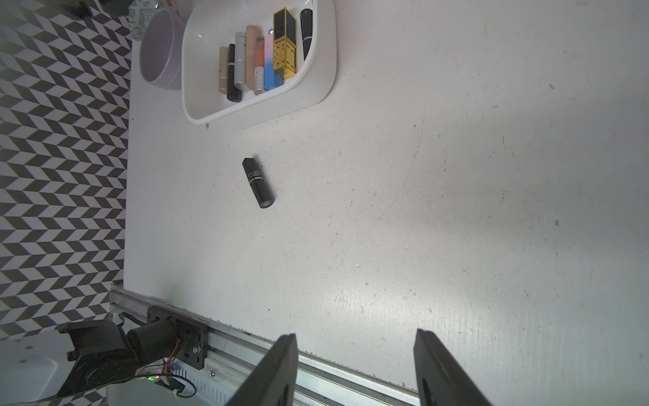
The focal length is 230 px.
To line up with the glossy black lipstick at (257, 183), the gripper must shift left.
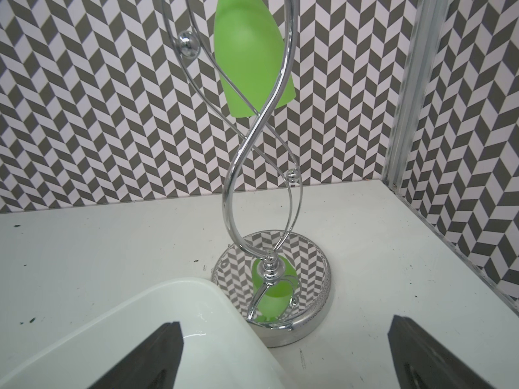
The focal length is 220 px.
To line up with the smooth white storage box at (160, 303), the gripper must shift left.
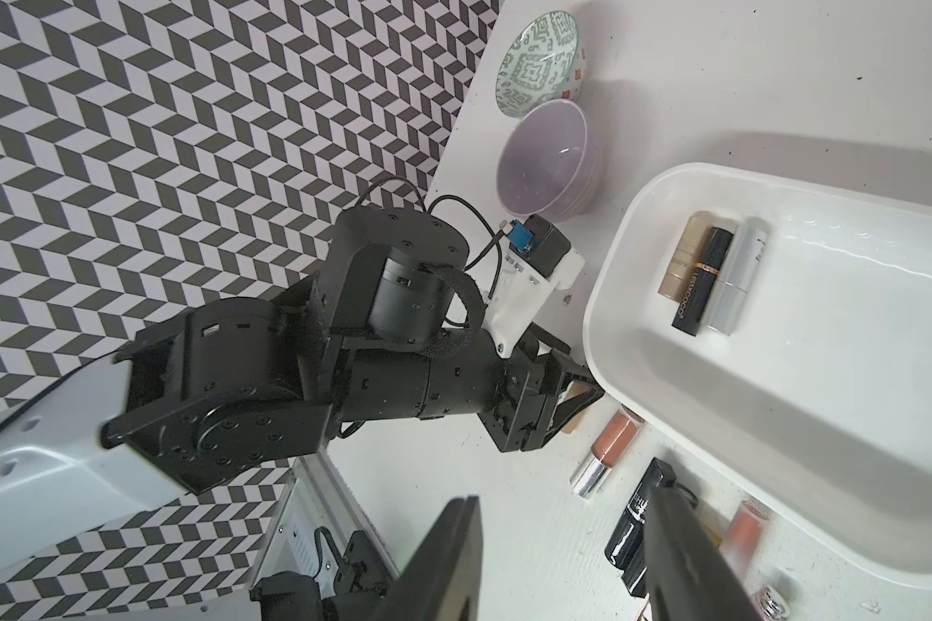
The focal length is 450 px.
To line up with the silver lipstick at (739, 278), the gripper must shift right.
